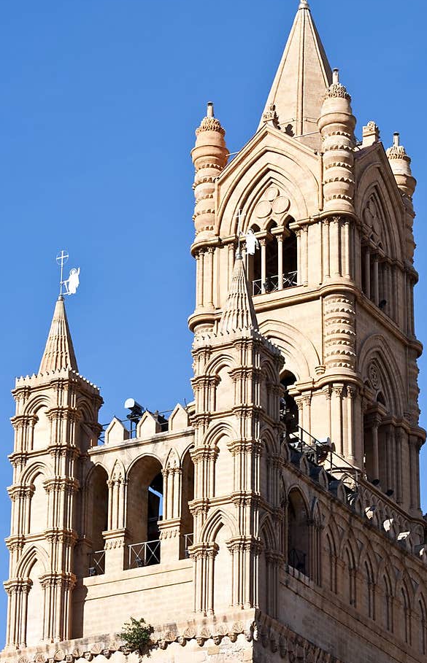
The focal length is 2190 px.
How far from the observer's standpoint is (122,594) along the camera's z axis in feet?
261

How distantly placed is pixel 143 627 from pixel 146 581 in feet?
8.15

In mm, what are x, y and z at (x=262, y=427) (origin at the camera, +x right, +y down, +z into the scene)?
(1747, 3444, 78357)

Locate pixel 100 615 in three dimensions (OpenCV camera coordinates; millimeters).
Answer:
(-4107, 10334, 79623)

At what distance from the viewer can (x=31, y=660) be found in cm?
7882

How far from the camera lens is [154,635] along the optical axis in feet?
252

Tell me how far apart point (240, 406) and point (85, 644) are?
1013cm

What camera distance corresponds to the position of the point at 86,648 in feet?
257

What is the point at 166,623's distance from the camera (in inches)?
3033

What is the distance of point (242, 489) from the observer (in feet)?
252

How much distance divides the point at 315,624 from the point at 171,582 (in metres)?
5.47

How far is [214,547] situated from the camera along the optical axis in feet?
251

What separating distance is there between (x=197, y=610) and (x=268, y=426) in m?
7.39

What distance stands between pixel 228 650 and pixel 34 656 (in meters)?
8.17

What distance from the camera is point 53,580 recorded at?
262 ft

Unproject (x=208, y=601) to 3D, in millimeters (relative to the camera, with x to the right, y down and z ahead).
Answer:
(-177, 9358, 75978)

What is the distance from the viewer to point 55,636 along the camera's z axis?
259ft

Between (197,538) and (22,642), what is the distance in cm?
803
